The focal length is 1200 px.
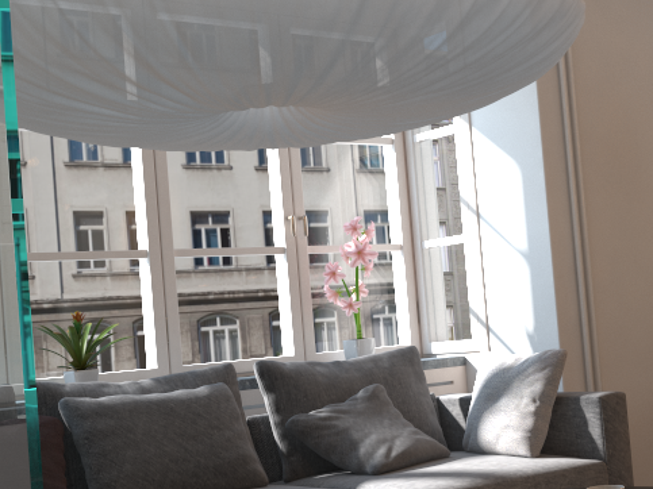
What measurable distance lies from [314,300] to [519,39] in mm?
51934

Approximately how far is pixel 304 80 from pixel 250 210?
52.4 metres

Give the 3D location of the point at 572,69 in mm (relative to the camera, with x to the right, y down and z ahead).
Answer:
(1108, -788, 5334)

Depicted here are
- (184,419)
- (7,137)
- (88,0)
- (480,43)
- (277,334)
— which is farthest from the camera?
(277,334)

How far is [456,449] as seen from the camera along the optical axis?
5.14 m

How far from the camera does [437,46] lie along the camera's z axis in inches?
90.8

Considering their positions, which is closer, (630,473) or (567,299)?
(630,473)

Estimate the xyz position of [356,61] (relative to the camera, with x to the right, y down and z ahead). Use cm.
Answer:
(6, -35, 229)

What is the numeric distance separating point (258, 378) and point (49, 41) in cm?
266

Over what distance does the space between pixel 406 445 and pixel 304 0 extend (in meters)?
2.67

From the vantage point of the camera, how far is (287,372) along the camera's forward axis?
475 centimetres

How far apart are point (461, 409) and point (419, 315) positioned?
926 millimetres

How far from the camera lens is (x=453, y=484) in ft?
13.3

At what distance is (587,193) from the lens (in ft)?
17.6

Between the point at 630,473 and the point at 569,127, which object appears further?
the point at 569,127

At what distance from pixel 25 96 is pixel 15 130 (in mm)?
1672

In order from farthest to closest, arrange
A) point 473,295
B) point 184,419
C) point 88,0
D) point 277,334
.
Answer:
point 277,334
point 473,295
point 184,419
point 88,0

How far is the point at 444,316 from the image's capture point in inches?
1262

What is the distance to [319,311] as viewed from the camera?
178 feet

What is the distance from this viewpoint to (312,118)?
111 inches

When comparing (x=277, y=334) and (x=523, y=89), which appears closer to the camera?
(x=523, y=89)

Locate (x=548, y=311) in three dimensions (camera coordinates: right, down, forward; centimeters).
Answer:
(98, 30, 521)

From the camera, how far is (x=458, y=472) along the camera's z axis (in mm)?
4240
